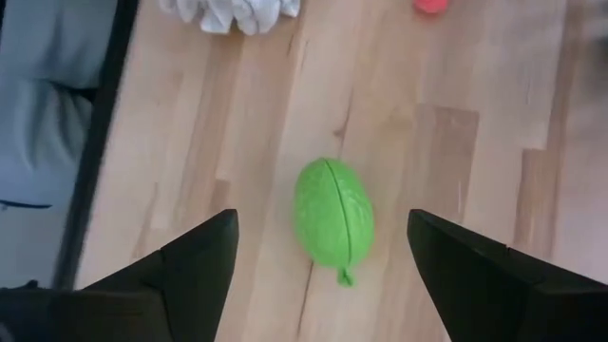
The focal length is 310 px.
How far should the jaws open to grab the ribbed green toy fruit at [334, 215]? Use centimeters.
4.9 cm
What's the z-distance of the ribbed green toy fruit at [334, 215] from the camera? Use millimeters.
190 mm
